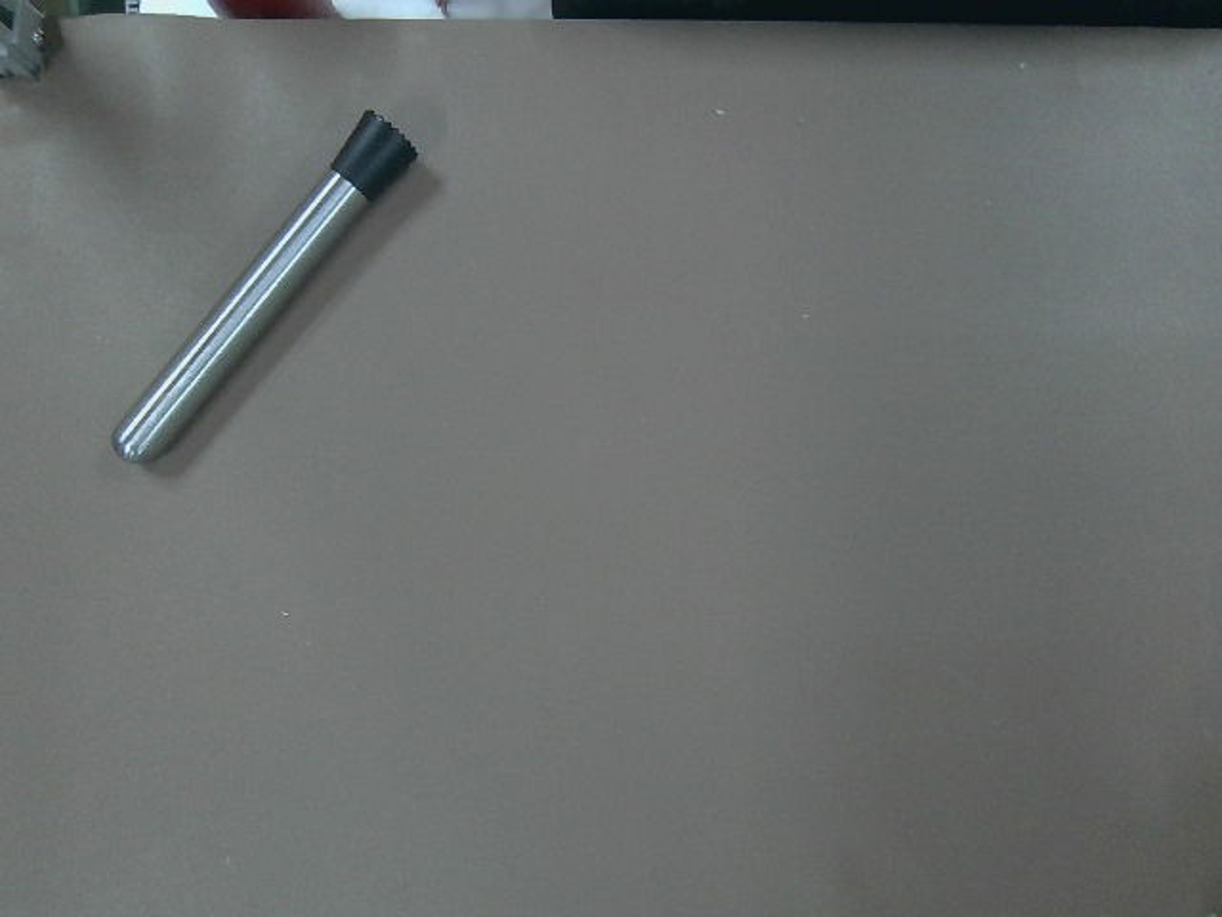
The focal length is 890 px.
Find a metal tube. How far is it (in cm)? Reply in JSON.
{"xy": [249, 316], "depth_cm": 43.8}
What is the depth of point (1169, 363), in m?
0.438
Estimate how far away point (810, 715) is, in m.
0.423
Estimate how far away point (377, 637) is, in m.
0.433
